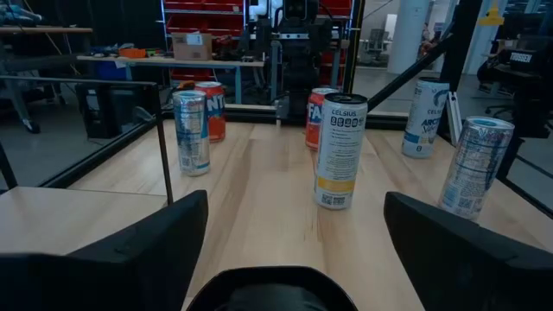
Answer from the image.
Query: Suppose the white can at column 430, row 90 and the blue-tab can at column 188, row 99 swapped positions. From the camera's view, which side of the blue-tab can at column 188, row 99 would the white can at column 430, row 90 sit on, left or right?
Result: left
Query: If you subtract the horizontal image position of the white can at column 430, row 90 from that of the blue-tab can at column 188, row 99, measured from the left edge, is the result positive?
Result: no
